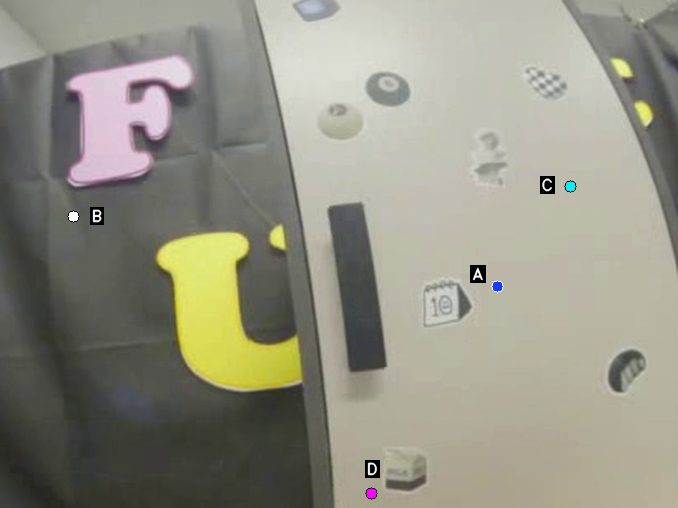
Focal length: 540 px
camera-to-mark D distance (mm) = 417
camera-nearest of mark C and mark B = mark C
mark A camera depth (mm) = 450
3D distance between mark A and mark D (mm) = 228
